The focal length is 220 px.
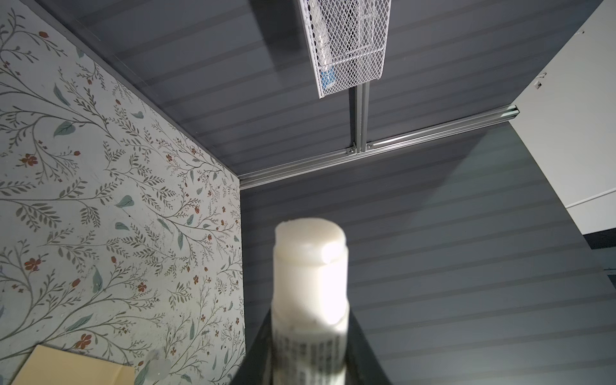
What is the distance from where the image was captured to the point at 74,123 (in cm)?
30.9

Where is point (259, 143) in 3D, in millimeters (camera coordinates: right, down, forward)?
(-153, -143, 672)

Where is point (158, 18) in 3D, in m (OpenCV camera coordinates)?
(-0.243, -0.265, 0.350)

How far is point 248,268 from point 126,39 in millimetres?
609

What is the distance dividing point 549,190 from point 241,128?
2.868 feet

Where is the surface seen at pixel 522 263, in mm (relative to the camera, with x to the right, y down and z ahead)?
(556, 171, 558)

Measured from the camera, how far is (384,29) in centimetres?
28.7

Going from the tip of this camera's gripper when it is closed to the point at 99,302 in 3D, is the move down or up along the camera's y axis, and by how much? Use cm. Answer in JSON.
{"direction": "down", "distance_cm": 8.8}

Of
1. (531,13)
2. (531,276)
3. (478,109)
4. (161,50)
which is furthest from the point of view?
(478,109)

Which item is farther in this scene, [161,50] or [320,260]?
[161,50]

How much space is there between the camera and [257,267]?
28.26 inches

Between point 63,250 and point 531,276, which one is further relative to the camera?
point 531,276

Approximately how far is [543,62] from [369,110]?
0.435 meters

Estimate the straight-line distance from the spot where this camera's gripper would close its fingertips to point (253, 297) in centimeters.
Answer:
67.0

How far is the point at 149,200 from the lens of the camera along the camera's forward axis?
404mm

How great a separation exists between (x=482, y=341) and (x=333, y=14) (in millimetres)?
729

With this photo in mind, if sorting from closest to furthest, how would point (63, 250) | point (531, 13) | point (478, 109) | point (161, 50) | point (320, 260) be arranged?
point (320, 260) < point (63, 250) < point (161, 50) < point (531, 13) < point (478, 109)

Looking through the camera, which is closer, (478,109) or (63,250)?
(63,250)

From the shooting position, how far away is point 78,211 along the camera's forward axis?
29.2 cm

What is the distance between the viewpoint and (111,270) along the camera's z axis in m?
0.316

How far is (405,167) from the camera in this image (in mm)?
716

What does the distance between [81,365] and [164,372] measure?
137 millimetres

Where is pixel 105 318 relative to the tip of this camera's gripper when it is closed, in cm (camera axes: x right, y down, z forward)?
(-27.9, 11.0, 20.2)

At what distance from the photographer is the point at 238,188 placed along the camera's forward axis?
0.761 meters

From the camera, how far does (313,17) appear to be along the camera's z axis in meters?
0.298

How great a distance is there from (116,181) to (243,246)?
0.456 metres

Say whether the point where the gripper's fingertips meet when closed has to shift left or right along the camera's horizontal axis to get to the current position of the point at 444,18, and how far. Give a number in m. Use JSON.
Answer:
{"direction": "right", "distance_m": 0.262}
